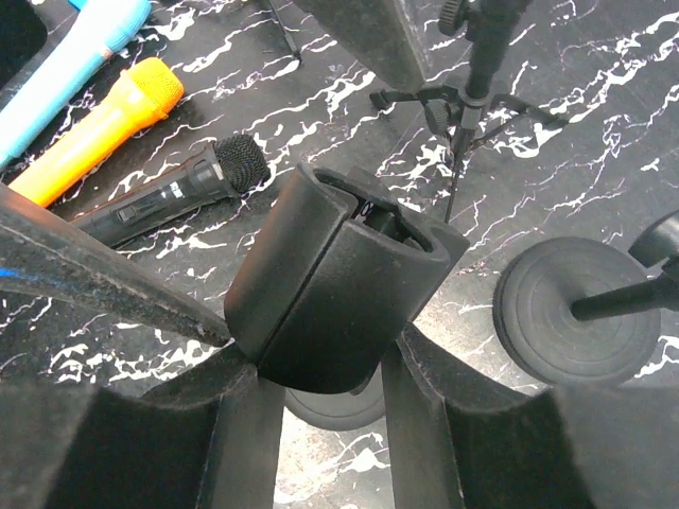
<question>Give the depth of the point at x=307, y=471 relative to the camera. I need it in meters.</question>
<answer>I'd estimate 0.318 m.</answer>
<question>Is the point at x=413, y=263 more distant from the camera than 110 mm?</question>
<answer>nope</answer>
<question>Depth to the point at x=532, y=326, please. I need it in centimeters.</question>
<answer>The depth is 30.3 cm.</answer>
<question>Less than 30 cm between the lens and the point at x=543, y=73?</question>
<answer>nope</answer>
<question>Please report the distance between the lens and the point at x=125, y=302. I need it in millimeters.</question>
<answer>It's about 80 mm away.</answer>
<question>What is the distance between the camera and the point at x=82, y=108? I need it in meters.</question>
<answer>Maybe 0.412 m.</answer>
